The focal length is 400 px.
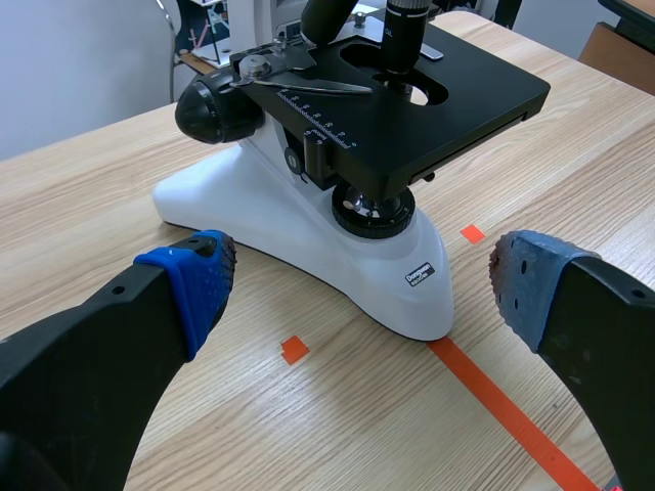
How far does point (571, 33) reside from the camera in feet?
5.692

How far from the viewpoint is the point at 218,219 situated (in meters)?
0.361

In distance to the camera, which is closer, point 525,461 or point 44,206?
point 525,461

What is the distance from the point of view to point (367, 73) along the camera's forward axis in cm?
25.1

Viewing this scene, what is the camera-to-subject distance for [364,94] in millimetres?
220

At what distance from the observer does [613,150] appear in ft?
1.644

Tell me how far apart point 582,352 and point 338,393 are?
234 millimetres

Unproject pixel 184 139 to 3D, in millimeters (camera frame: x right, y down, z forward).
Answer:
(-178, -138, 488)

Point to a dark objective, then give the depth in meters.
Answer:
(405,31), 0.221 meters

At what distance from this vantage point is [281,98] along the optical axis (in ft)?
0.730

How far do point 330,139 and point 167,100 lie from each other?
4.874ft

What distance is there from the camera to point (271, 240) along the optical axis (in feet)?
1.146

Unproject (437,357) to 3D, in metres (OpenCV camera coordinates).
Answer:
(0.085, 0.084, 0.323)

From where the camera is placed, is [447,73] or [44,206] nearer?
[447,73]

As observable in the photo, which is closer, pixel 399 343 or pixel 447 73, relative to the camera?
pixel 447 73

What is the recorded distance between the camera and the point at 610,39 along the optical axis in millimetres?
926

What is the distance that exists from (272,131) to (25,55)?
1.052 metres

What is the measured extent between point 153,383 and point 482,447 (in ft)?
0.867
